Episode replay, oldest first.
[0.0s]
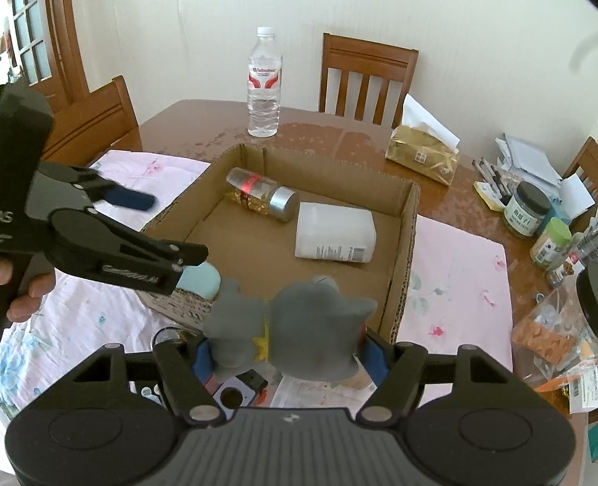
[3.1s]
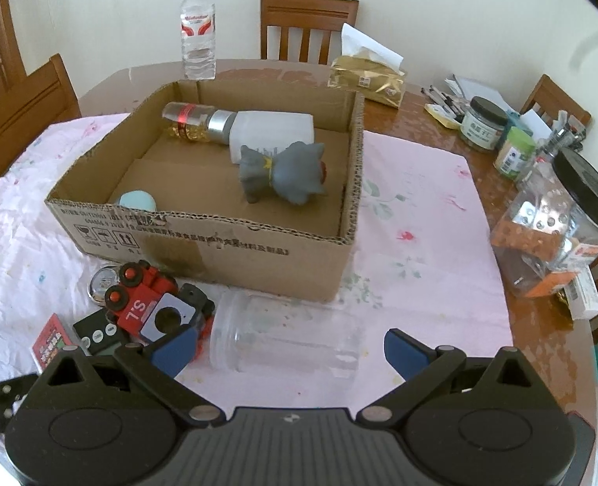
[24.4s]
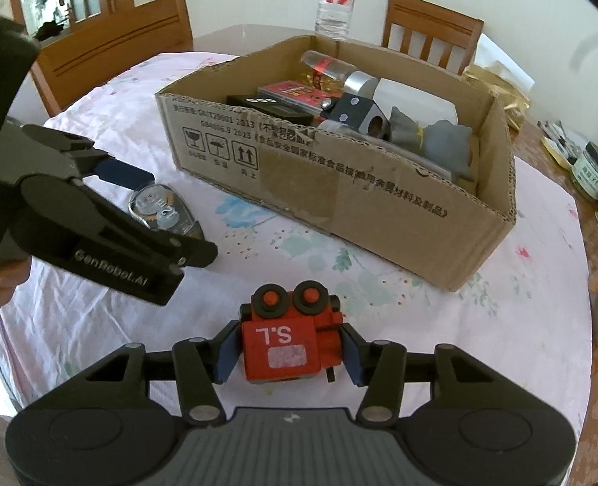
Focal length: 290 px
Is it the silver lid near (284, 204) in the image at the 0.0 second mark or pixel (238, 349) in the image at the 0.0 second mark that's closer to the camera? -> pixel (238, 349) in the image at the 0.0 second mark
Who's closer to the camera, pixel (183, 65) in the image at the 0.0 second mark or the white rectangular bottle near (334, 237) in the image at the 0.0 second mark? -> white rectangular bottle near (334, 237) in the image at the 0.0 second mark
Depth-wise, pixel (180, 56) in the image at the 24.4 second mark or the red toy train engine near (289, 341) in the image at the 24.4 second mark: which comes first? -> red toy train engine near (289, 341) in the image at the 24.4 second mark
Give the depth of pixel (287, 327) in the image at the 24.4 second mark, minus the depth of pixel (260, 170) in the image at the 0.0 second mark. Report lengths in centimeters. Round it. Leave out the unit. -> -29
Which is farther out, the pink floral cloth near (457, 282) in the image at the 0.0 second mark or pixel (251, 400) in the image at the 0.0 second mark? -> pink floral cloth near (457, 282) in the image at the 0.0 second mark
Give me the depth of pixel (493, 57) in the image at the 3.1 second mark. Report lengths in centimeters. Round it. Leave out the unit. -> 88
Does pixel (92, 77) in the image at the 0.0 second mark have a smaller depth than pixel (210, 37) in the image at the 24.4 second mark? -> no
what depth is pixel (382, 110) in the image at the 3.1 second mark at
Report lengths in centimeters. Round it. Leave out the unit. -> 44
